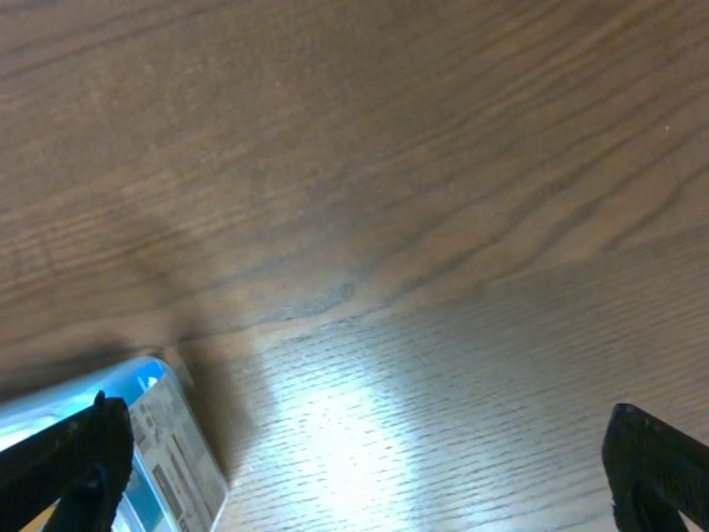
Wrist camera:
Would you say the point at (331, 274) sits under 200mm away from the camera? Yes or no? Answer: No.
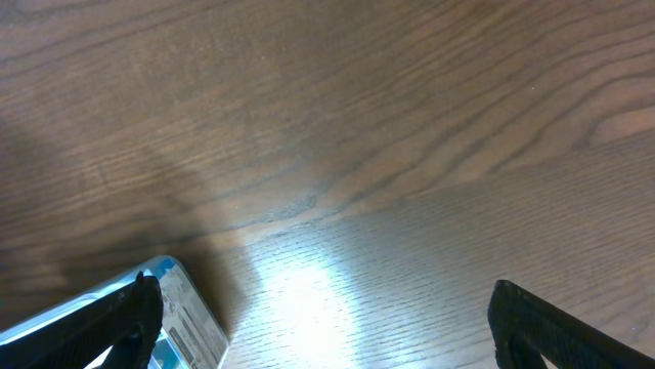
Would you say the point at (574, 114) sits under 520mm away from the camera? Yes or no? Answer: Yes.
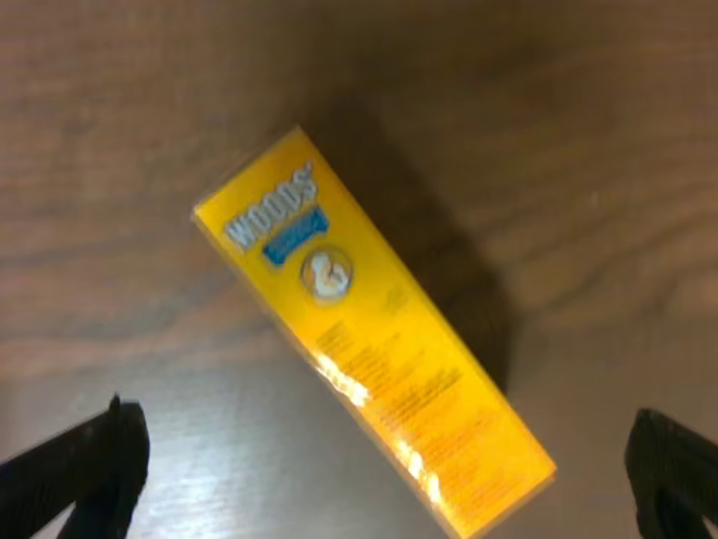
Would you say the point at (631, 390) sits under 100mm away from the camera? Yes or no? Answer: No.
